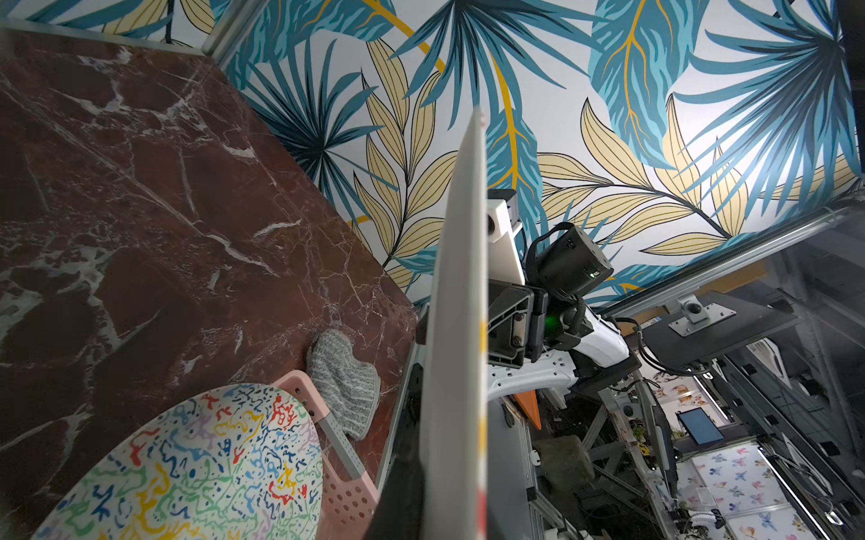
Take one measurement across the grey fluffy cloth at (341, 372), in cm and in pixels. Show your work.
Actual size ~ 14.8 cm
Endpoints: (318, 335), (372, 419)
Apparent size = sqrt((372 - 318)**2 + (419 - 335)**2) = 100 px
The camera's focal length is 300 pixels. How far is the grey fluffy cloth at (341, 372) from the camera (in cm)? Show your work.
Depth = focal length * actual size / apparent size = 300 * 14.8 / 100 = 44.4 cm
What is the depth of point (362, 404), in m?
0.472
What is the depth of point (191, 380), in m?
0.339
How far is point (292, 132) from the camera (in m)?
0.722
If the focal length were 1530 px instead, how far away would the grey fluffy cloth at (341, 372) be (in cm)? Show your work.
Depth = focal length * actual size / apparent size = 1530 * 14.8 / 100 = 226.4 cm
